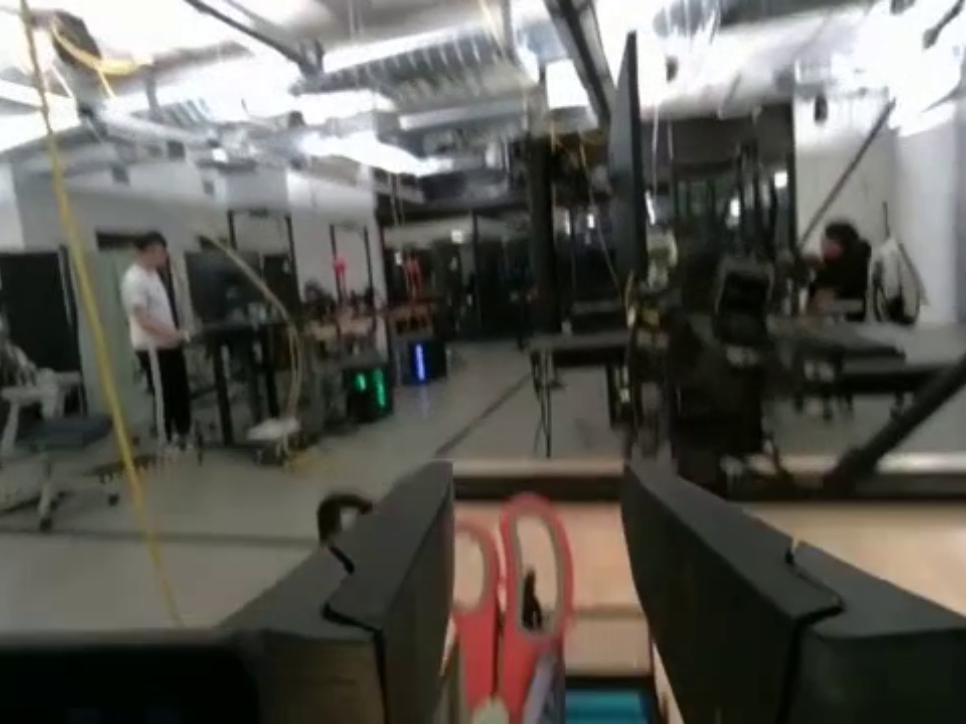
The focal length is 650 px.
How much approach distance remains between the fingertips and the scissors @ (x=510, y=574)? 16.9 centimeters
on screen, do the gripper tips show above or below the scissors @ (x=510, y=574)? above
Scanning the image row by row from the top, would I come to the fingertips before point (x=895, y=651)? yes
